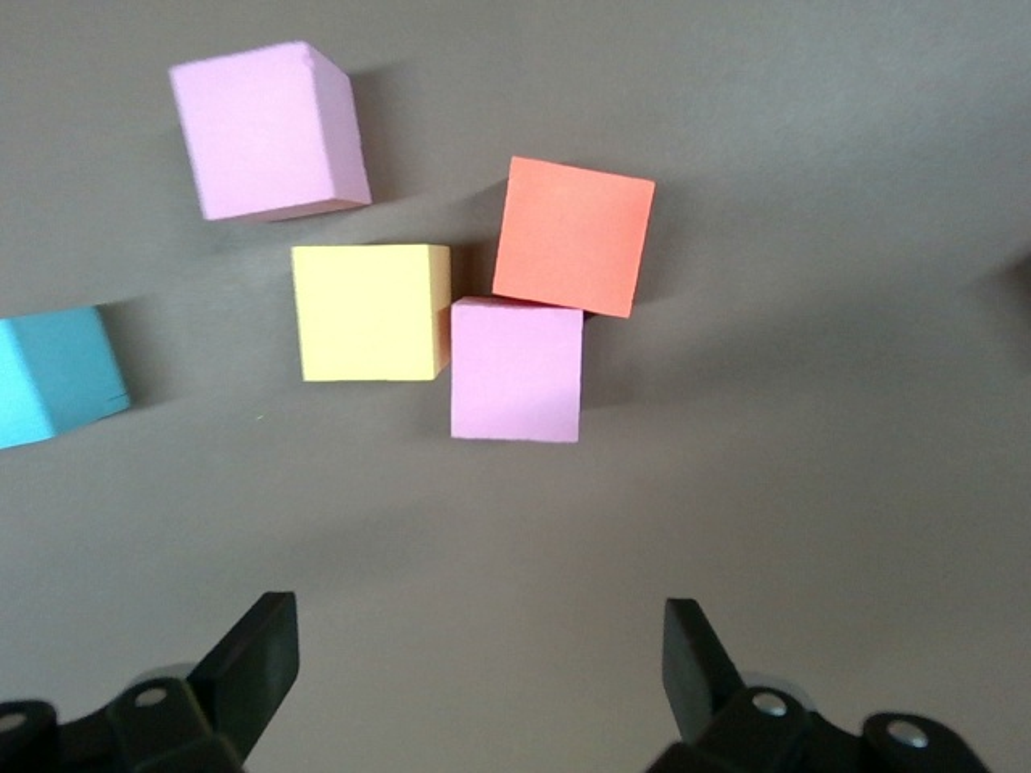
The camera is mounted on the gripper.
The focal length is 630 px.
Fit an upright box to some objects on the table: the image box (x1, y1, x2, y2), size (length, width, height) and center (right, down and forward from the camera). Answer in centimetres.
- purple cube: [169, 42, 371, 221]; [6.8, 6.5, 6.0]; [-10.9, -11.4, 29.8] cm
- yellow cube: [293, 245, 451, 382]; [6.6, 6.0, 6.2]; [-6.4, -3.9, 31.1] cm

